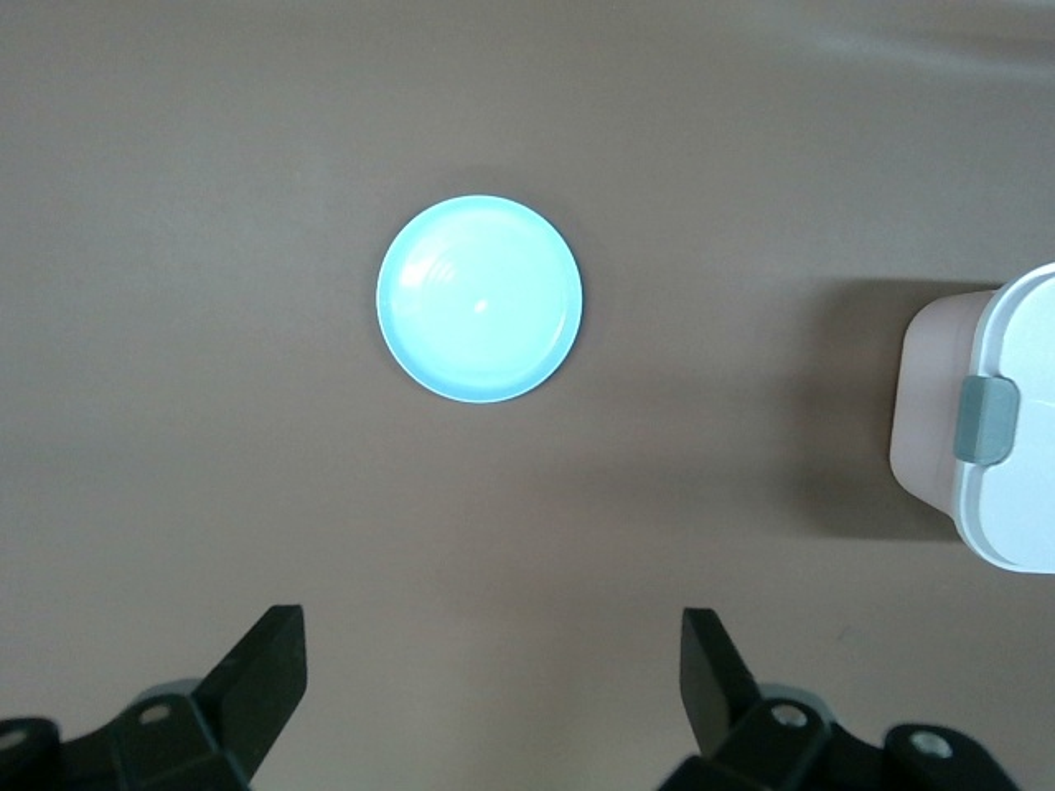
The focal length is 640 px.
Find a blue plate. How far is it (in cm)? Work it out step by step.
Position in the image: (478, 297)
Edges: (478, 195), (478, 402)
Apparent span = 402 - 195 = 207 px
Real span ~ 18.8 cm
Distance from the camera = focal length * real span / apparent span = 640 * 18.8 / 207 = 58.1 cm
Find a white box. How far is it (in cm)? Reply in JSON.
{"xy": [1016, 521], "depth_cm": 48.2}
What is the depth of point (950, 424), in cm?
52.0
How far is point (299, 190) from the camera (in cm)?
58.1
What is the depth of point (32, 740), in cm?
9.7
